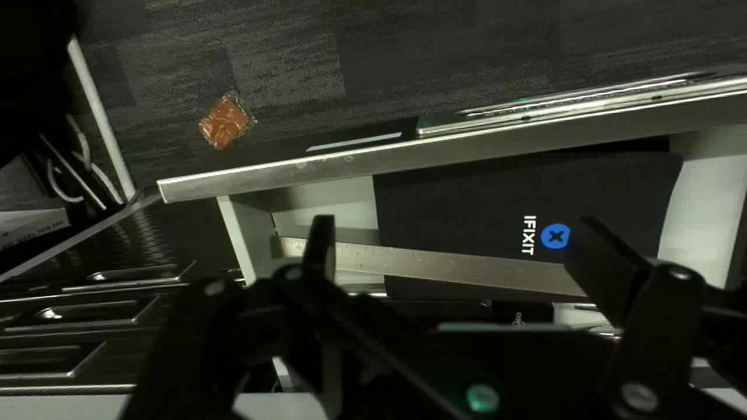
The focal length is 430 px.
- Swinging the camera right or left would put the orange packet at pixel (226, 123) closer to the centre of view. Which is it?
- Left.
- Should a rope on the orange packet at pixel (226, 123) be pulled rightwards to centre it in the frame?
- Yes.
